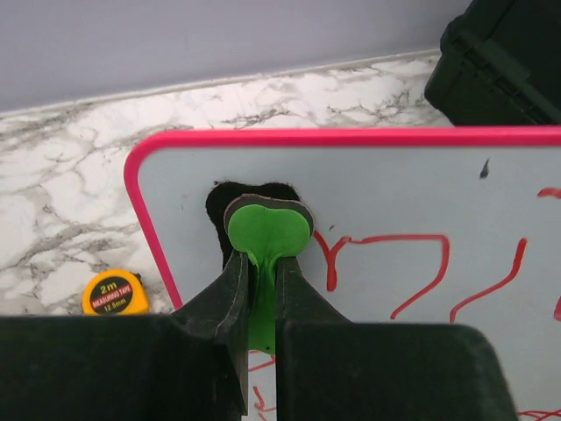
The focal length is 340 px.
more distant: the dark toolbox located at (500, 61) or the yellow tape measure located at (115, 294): The dark toolbox
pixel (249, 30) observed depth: 0.48 m
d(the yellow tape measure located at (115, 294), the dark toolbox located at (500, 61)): 0.52 m
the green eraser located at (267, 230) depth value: 0.13 m
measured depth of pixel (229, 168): 0.14 m
